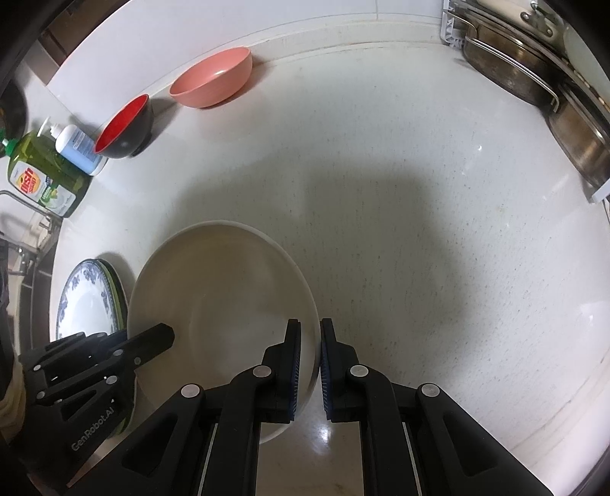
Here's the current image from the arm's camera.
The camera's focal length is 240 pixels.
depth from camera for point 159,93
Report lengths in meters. About 0.263 meters.
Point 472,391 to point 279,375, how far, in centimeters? About 14.0 centimeters.
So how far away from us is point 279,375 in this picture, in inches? About 3.0 inches.
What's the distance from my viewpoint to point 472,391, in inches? About 4.6 inches.
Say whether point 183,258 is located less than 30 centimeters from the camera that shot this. Yes.
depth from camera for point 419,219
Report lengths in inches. About 6.3 inches.
